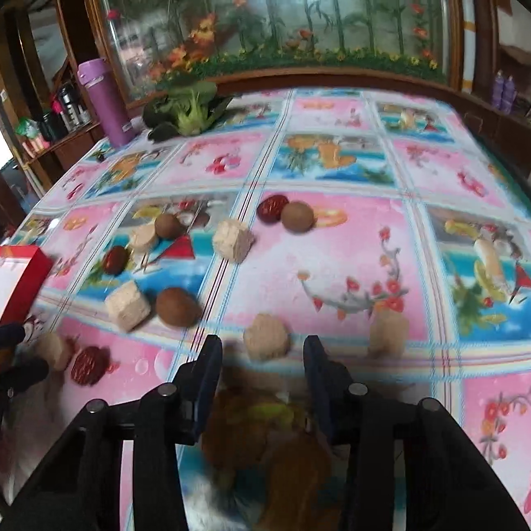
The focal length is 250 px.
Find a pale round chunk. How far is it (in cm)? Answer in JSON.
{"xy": [266, 340], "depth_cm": 12.1}
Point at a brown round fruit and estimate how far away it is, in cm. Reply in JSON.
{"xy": [178, 309], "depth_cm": 13.3}
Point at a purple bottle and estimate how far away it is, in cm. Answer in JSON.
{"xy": [105, 98], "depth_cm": 33.2}
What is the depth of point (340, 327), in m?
0.132
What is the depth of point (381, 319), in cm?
12.8
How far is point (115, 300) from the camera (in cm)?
13.6
